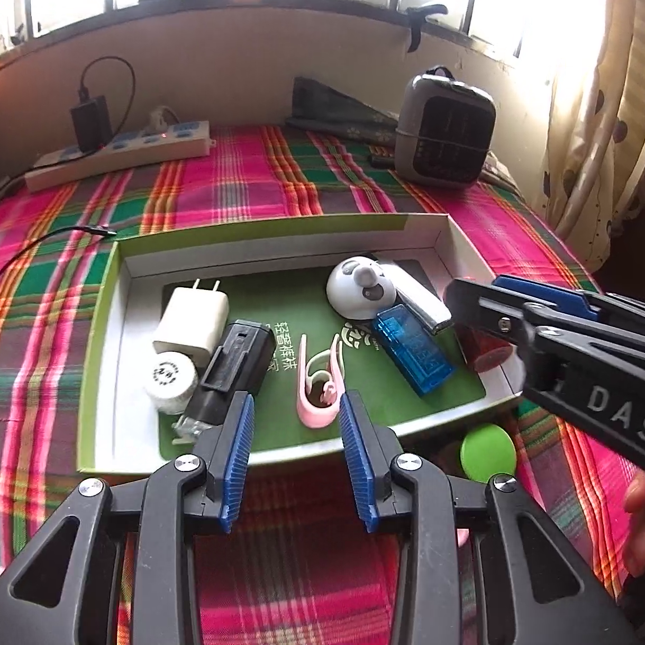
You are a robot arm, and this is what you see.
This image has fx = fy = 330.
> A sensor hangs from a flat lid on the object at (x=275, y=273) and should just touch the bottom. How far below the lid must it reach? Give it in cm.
3.3 cm
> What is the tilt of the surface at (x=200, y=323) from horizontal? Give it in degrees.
1°
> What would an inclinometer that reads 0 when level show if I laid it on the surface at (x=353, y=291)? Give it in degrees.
40°
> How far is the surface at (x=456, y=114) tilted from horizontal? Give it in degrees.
85°
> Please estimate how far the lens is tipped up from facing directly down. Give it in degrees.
39°
